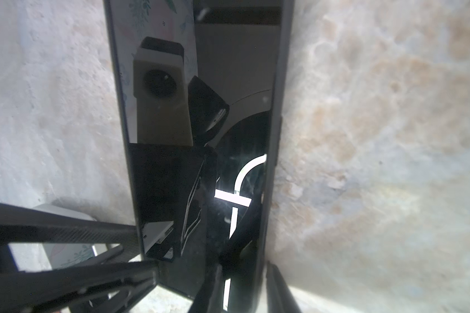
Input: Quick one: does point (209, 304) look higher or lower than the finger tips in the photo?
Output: lower
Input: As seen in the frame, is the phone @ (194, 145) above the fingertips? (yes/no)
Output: yes
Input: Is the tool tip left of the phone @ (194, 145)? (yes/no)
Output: no
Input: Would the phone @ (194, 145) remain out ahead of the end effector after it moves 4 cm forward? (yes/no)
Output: no
